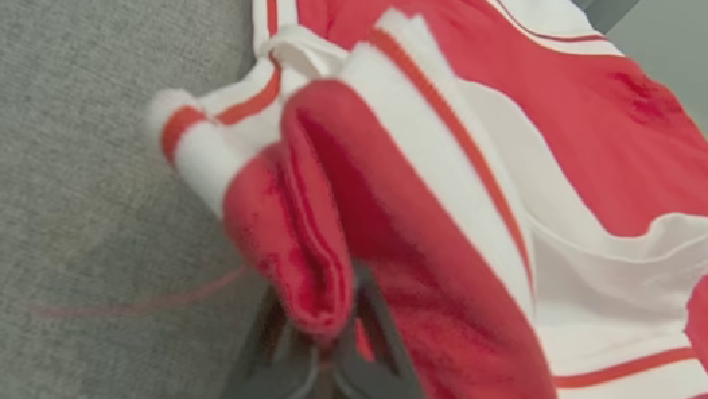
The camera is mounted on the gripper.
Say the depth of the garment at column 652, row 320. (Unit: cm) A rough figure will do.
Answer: 17 cm
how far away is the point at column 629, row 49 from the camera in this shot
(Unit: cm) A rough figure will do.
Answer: 72 cm
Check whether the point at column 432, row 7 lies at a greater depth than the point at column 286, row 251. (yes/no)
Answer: yes
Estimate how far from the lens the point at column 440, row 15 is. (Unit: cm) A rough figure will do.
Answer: 25 cm
